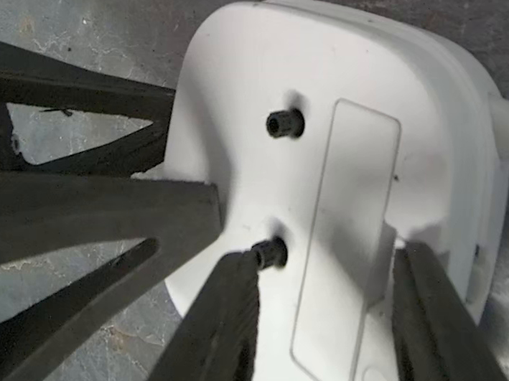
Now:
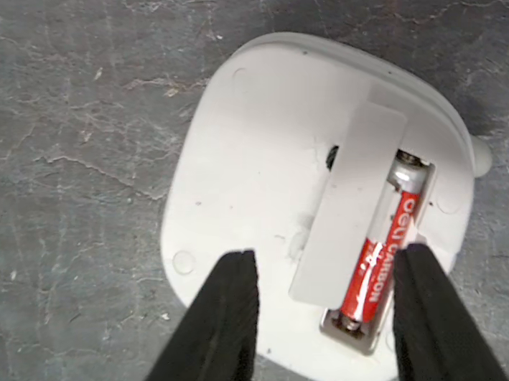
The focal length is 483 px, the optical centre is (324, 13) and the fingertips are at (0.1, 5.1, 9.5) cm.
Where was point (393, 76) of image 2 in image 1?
[376, 28]
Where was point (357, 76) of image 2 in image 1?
[323, 29]
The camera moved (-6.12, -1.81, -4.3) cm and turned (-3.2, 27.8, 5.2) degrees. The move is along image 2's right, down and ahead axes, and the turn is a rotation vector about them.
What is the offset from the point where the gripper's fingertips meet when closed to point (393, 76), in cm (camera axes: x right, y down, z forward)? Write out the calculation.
In image 1: (376, 28)
Lens distortion: small
Corrected for the turn = (376, 28) rotated by (3.2, -27.8, -5.2) degrees = (132, 7)
Shift in x = 132 - 393 = -261 px
Pixels from centre = 132 - 324 = -192 px
Depth = (focal length * move right - pixels from centre * move ahead) / shift = (483 * (-6.12) - (-192) * (-4.3)) / (-261) = (-2955.96 - 825.6) / (-261) = -3781.56 / (-261) = 14.5 cm
Right of the camera = (x - centre x) * depth / focal length = (393 - 324) * 14.5 / 483 = 2.1 cm
Down from the camera = (y - centre y) * depth / focal length = (76 - 13) * 14.5 / 483 = 1.9 cm
From the fingertips = (right, down, depth) - fingertips = (2.1, 1.9, 14.5) - (0.1, 5.1, 9.5) = (2.0, -3.2, 5.0) cm
Between the fingers? no
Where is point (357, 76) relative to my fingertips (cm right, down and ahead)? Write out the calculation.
In image 1: (323, 29)
Lens distortion: small
Corrected for the turn = (323, 29) rotated by (3.2, -27.8, -5.2) degrees = (69, 14)
Shift in x = 69 - 357 = -288 px
Pixels from centre = 69 - 324 = -255 px
Depth = (focal length * move right - pixels from centre * move ahead) / shift = (483 * (-6.12) - (-255) * (-4.3)) / (-288) = (-2955.96 - 1096.5) / (-288) = -4052.46 / (-288) = 14.1 cm
Right of the camera = (x - centre x) * depth / focal length = (357 - 324) * 14.1 / 483 = 1.0 cm
Down from the camera = (y - centre y) * depth / focal length = (76 - 13) * 14.1 / 483 = 1.8 cm
From the fingertips = (right, down, depth) - fingertips = (1.0, 1.8, 14.1) - (0.1, 5.1, 9.5) = (0.9, -3.3, 4.6) cm
Between the fingers? no
